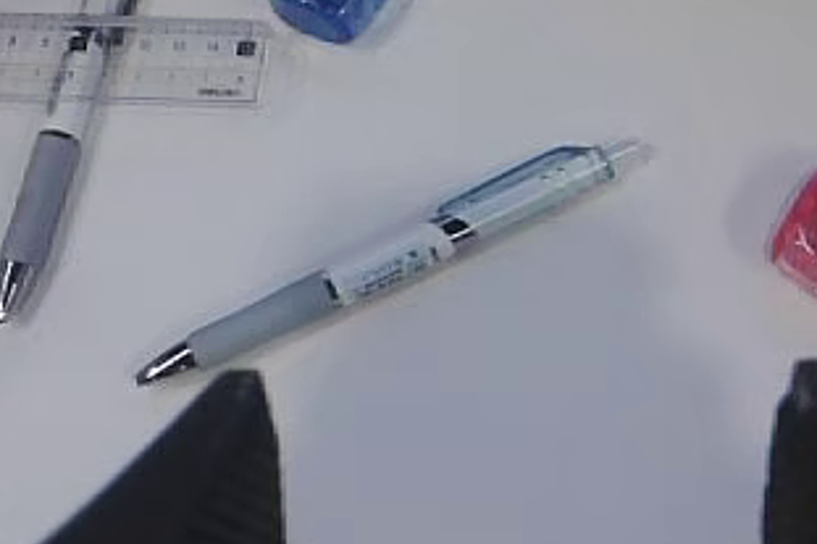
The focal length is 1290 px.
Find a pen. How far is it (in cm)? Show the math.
Position in the image: (537, 187)
Edges: (142, 385), (633, 140)
Size in pixels = sqrt((633 - 142)**2 + (385 - 140)**2) = 549 px
True size ~ 14.9 cm
Distance = focal length * true size / size in pixels = 1290 * 14.9 / 549 = 35.0 cm
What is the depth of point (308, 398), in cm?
33.9
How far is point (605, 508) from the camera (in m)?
0.322
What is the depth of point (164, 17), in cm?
39.4
